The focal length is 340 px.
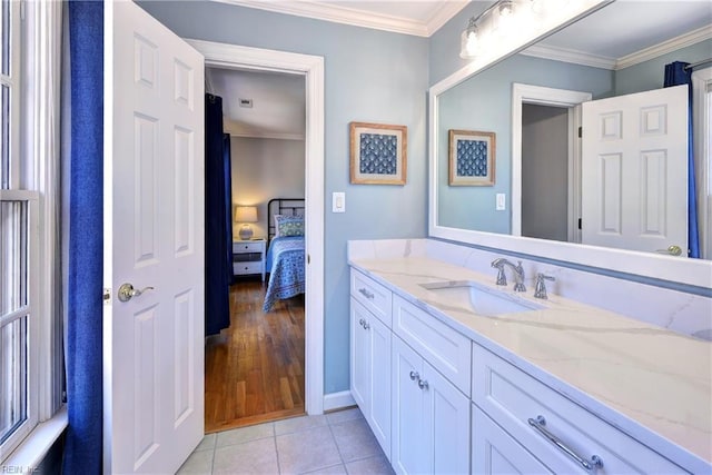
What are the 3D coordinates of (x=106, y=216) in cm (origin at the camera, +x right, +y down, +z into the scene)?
(-83, -7, 114)

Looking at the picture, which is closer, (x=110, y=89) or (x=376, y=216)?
(x=110, y=89)

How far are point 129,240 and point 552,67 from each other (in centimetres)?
170

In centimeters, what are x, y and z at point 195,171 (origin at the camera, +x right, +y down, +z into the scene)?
(-77, -31, 163)

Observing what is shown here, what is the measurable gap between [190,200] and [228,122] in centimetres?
389

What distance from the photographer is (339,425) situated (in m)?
1.88

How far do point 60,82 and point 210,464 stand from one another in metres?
1.68

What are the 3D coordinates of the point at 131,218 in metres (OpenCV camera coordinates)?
(-0.81, -0.07, 1.24)

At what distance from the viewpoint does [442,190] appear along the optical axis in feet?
6.73

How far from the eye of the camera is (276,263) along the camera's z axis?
380 cm

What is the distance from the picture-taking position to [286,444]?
5.67 ft

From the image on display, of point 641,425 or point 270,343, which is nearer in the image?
point 641,425

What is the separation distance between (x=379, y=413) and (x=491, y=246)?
0.93 metres

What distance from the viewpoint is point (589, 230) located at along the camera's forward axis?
1.18 meters

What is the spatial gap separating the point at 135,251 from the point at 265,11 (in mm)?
1431

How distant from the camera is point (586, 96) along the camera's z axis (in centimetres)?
119

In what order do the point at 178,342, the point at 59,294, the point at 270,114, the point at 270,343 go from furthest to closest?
the point at 270,114, the point at 270,343, the point at 178,342, the point at 59,294

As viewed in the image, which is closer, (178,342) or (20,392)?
(20,392)

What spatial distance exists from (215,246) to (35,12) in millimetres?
1954

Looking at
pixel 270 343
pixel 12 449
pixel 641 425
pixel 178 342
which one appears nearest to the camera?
pixel 641 425

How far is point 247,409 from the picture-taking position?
204 cm

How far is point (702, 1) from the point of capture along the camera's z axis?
87 cm

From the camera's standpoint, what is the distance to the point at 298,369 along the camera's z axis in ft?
8.35
